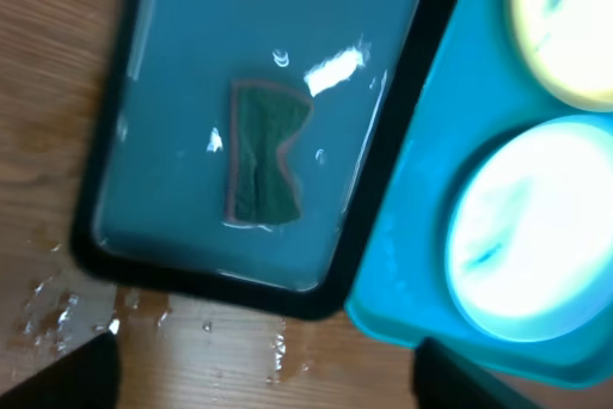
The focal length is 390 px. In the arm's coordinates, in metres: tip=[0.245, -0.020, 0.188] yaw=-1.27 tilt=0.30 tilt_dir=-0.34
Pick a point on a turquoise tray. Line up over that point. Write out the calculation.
Turquoise tray: pixel (485, 99)
Spot straight below the gripper: (217, 208)
Error right in the image: about 0.203 m
Error up in the image: about 0.080 m
Image right, in the arm's axes = (cos(yaw), sin(yaw)) = (cos(-1.27), sin(-1.27)) = (0.296, -0.955)
Image up, in the arm's axes = (-sin(yaw), cos(yaw)) = (0.955, 0.296)
Move = error right * image right + error up * image up = 0.203 * (0.296, -0.955) + 0.080 * (0.955, 0.296) = (0.136, -0.170) m
New position = tip + move = (0.245, -0.020) + (0.136, -0.170) = (0.381, -0.190) m
Distance to move = sqrt(0.136^2 + (-0.170)^2) = 0.218 m
Lined up before the move (within 0.02 m)? 0.218 >= 0.02, so no
